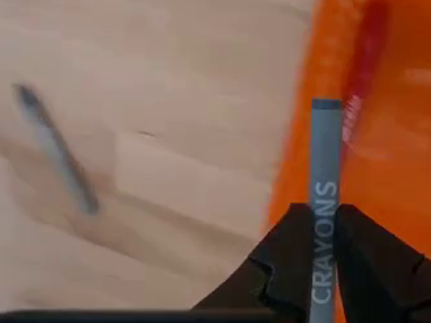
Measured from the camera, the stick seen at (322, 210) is 99 millimeters away.
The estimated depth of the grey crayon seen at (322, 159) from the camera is 96 millimeters.
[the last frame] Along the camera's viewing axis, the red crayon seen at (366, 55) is 181 millimeters out.
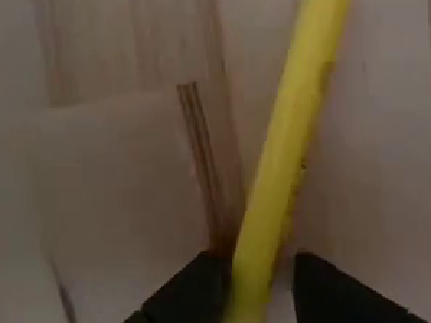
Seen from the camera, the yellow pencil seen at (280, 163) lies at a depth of 92 millimeters.
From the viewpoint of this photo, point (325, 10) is 89 millimeters away.
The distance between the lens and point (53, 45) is 97 millimeters.
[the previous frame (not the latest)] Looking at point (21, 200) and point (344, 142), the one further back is point (21, 200).
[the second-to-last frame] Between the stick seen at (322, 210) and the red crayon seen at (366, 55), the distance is 110 millimeters.
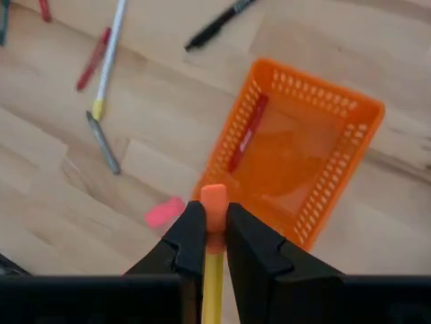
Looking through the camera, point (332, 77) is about 299 millimeters away.
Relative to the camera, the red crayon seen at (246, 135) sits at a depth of 312 millimeters.
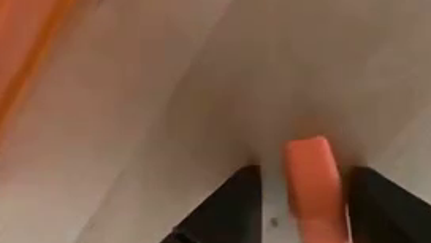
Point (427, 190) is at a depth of 105 millimeters.
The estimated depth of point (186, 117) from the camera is 104 millimeters.
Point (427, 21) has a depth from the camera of 94 millimeters.
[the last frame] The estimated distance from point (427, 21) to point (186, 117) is 51 millimeters.
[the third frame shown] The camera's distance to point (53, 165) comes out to 368 millimeters.
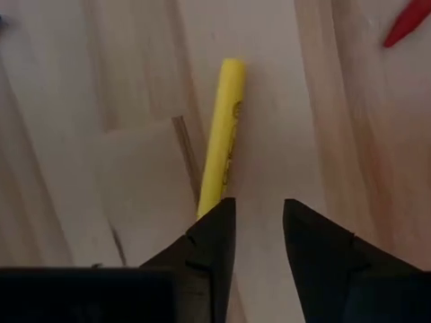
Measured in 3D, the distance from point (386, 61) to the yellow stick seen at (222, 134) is 68 millimeters.
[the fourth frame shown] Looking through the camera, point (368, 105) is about 100 millimeters away.
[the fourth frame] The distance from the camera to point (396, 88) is 98 millimeters.
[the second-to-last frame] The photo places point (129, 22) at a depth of 99 millimeters.
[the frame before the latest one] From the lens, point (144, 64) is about 101 millimeters away.
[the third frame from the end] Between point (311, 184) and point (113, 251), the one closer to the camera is point (311, 184).
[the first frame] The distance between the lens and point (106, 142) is 267 millimeters.
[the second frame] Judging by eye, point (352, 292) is 81 millimeters from the camera.
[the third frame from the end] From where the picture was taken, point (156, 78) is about 333 millimeters away.
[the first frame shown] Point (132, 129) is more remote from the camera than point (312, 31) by 67 millimeters.
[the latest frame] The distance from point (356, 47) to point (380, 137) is 36 millimeters.
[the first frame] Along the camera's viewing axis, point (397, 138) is 191 millimeters out.
